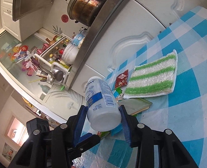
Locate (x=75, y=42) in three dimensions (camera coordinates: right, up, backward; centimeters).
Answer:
(-20.3, 30.1, -63.2)

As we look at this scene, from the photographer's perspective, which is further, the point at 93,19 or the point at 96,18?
the point at 93,19

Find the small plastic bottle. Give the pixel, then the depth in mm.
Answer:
(101,103), 103 mm

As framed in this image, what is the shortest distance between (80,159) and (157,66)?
34.5 cm

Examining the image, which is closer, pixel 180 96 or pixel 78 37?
pixel 180 96

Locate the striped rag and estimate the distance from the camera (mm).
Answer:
(152,77), 161 mm

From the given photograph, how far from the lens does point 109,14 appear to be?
26.1 cm

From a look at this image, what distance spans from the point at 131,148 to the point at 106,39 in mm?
383

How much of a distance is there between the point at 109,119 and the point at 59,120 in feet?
2.627

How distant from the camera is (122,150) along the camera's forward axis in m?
0.144

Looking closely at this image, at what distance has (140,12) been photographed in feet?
0.779

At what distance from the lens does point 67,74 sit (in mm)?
671

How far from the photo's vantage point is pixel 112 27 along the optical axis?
12.61 inches

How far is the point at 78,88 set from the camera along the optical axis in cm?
78.6

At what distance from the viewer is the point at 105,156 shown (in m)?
0.169

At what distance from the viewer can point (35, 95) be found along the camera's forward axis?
72.7 cm

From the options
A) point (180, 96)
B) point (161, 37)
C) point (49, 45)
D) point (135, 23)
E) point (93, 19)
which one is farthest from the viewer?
point (49, 45)

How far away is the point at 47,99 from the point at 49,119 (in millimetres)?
2045

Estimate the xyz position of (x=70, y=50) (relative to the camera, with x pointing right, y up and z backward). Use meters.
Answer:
(-0.206, 0.206, -0.542)
